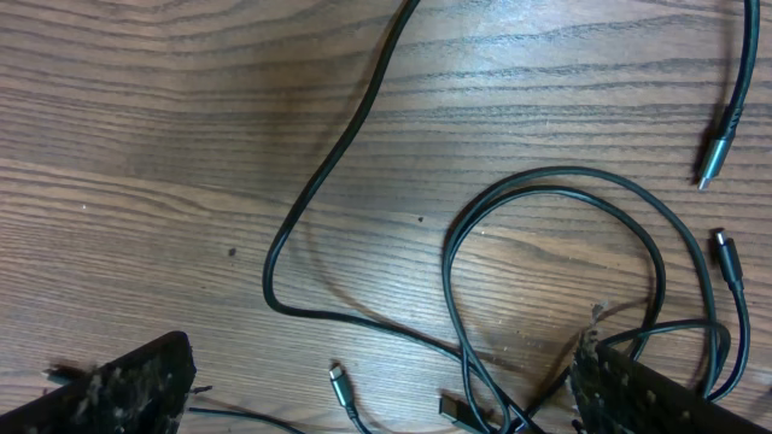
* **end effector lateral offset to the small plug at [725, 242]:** Right by 7 in.
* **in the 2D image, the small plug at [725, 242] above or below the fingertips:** Above.
